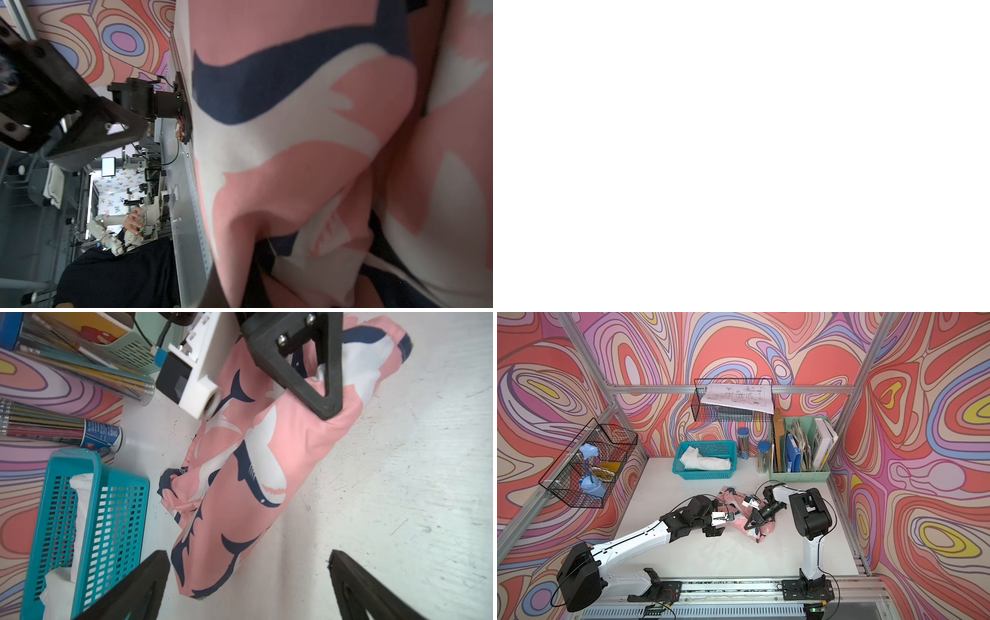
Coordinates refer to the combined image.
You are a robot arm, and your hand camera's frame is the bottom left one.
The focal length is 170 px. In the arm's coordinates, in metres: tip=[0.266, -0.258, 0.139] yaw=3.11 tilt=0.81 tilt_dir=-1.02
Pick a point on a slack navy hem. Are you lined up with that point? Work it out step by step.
Slack navy hem: pixel (168, 480)
Going straight down, the gripper lands at: (301, 526)
Gap right in the image ~ -0.199 m
Gap up in the image ~ 0.060 m
Image right, in the arm's axes = (cos(yaw), sin(yaw)) = (cos(3.11), sin(3.11)) = (-1.000, 0.032)
Image up, in the arm's axes = (-sin(yaw), cos(yaw)) = (-0.032, -1.000)
Move = gap right * image right + gap up * image up = -0.199 * (-1.000, 0.032) + 0.060 * (-0.032, -1.000) = (0.197, -0.066) m
Target = tip + move = (0.266, -0.258) + (0.197, -0.066) = (0.463, -0.324) m
Length of the move = sqrt(0.197**2 + (-0.066)**2) = 0.208 m
Lined up (within 0.02 m)? 0.208 >= 0.02, so no
